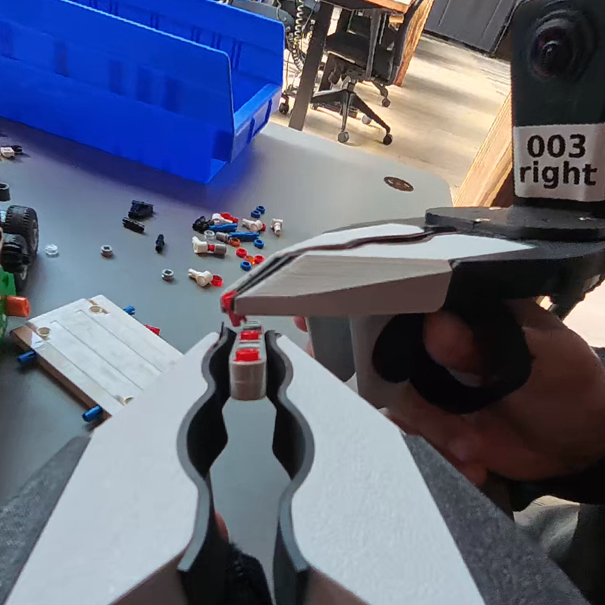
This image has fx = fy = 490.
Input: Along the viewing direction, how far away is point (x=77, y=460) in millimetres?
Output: Approx. 82 mm.
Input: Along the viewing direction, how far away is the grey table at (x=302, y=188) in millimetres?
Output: Approx. 509 mm.
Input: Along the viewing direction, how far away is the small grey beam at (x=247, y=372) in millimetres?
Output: Approx. 118 mm.
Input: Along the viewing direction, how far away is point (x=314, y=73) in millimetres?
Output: Approx. 2884 mm.
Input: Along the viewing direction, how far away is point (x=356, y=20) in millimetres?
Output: Approx. 3632 mm.
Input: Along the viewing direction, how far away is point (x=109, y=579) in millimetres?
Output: Approx. 60 mm.
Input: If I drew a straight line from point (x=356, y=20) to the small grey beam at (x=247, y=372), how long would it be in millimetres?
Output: Approx. 3945 mm.
